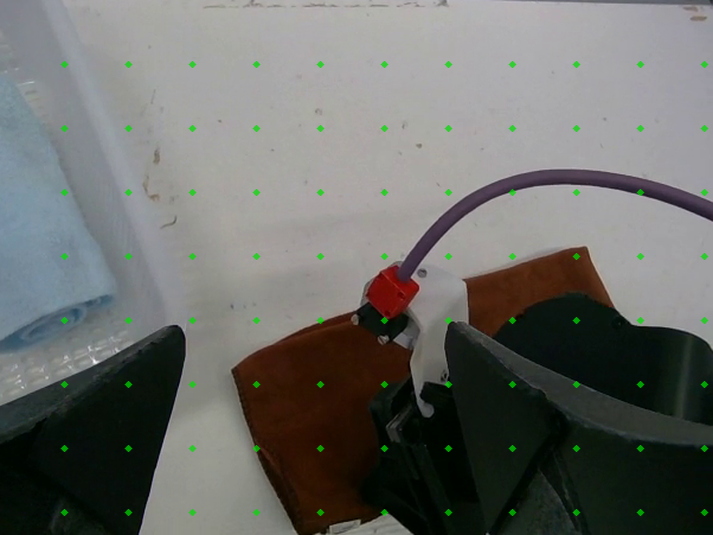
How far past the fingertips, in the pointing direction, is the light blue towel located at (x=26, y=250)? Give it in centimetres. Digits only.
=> 11.6
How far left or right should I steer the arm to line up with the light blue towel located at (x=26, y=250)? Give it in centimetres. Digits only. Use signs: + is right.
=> -19.2
